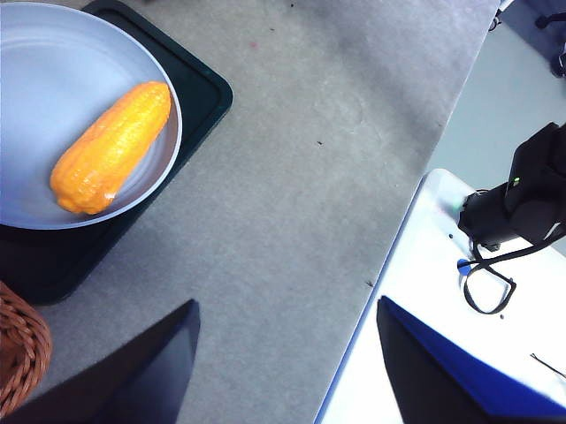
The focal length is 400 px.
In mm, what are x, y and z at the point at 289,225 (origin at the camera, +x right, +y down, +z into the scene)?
(0, 13, 400)

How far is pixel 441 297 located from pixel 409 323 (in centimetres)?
36.8

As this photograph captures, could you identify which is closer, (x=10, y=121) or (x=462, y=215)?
(x=10, y=121)

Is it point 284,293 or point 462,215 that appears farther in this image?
point 462,215

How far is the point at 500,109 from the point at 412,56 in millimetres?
1412

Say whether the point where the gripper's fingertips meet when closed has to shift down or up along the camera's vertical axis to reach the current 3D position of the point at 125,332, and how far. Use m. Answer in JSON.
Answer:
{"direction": "down", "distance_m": 0.064}

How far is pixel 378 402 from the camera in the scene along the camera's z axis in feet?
1.23

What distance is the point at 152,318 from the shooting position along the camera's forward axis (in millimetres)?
325

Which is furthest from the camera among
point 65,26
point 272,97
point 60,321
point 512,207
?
point 272,97

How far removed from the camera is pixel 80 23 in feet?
1.21

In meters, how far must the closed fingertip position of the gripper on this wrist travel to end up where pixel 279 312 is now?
0.25

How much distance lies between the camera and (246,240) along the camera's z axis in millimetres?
377

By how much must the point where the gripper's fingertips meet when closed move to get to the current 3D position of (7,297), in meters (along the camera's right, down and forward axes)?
(-0.173, 0.022, 0.122)

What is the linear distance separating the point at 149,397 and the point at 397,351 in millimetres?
59

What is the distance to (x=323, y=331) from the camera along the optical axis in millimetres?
376

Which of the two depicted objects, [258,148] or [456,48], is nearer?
[258,148]

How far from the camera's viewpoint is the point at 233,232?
0.38 m

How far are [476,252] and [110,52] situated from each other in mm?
438

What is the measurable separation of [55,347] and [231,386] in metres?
0.14

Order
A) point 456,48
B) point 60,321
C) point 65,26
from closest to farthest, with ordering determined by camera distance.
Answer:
point 60,321, point 65,26, point 456,48

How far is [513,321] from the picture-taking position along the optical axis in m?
0.46

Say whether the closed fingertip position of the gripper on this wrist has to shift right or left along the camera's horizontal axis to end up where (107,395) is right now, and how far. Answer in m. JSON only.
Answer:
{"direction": "left", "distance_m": 0.034}

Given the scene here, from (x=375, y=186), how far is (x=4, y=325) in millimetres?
359

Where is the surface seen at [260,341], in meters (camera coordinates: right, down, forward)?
(-0.026, 0.113, 0.351)

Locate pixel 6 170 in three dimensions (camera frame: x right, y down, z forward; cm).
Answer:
(-22.5, -3.4, 32.0)

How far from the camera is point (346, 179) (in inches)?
17.56

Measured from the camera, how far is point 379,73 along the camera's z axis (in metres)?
0.52
